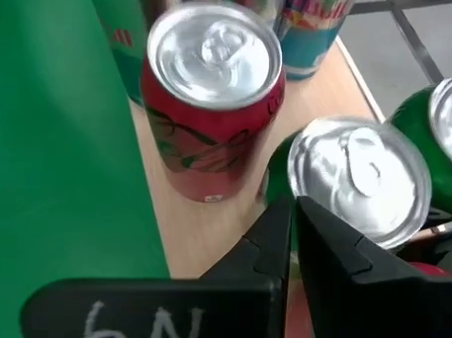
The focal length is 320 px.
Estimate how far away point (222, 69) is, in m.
0.128
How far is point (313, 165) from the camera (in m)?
0.117
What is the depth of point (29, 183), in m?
0.253
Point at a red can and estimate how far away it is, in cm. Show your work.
Location: (214, 77)
Opposite edges: (144, 100), (282, 100)
Apparent size = 282 - 144 = 138 px
Actual size ~ 5.7 cm
Depth = focal length * actual size / apparent size = 320 * 5.7 / 138 = 13.2 cm
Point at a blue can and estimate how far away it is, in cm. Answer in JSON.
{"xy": [319, 3], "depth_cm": 20.4}
